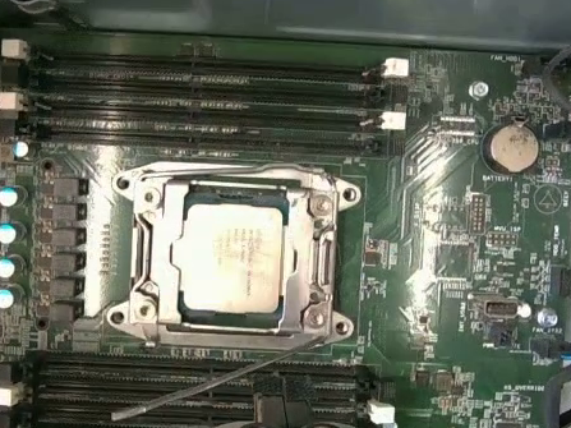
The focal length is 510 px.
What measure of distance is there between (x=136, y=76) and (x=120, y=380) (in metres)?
0.129

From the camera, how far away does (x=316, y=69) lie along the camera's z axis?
0.211m

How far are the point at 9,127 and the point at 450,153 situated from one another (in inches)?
7.07

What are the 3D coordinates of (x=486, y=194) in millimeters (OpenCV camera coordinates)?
(86, -8, 222)

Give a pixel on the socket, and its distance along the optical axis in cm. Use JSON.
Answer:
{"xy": [139, 263], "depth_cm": 20.7}

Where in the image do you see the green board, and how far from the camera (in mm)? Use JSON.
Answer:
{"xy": [459, 235], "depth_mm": 222}

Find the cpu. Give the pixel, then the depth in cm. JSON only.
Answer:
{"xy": [235, 261], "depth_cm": 20.6}

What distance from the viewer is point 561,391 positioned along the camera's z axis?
0.783ft

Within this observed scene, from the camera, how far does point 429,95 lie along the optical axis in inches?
8.59

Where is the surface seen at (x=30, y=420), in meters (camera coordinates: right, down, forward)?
(-0.104, 0.085, 0.200)

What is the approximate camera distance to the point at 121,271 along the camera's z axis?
210mm

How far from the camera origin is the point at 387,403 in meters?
0.206

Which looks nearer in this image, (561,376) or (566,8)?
(566,8)

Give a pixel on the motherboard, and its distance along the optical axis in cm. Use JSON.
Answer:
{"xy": [459, 263], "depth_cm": 22.2}

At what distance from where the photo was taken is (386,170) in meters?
0.218

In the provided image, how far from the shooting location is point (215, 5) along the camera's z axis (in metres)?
0.184

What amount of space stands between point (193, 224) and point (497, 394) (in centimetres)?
15.1

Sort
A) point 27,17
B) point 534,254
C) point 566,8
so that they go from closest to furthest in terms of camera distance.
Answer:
point 566,8, point 27,17, point 534,254

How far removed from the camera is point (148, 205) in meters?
0.204

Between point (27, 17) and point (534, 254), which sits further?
point (534, 254)

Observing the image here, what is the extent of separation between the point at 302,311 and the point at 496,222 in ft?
0.302
